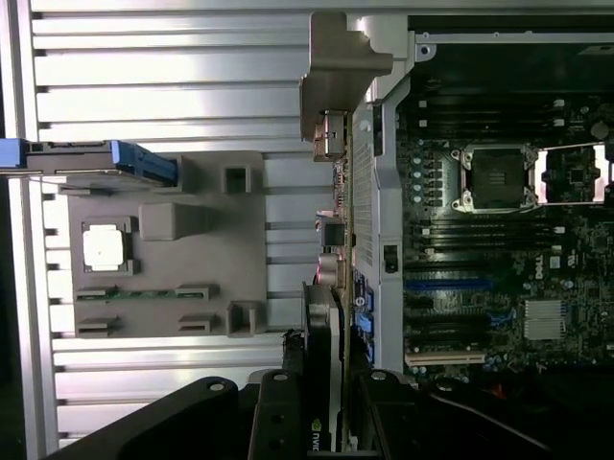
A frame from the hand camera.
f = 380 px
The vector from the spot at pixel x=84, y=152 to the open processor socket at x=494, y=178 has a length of 390 millimetres.
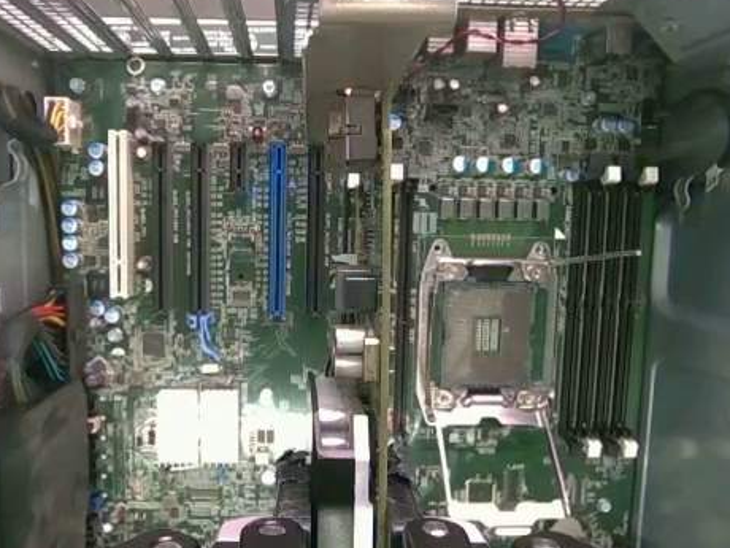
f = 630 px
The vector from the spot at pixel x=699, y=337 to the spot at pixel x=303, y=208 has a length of 207 millimetres.
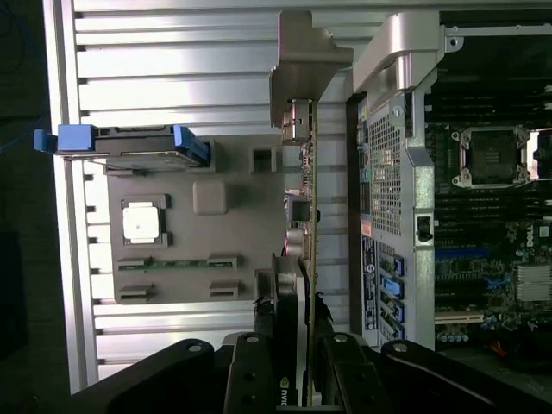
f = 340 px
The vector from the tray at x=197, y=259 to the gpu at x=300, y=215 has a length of 306 millimetres.
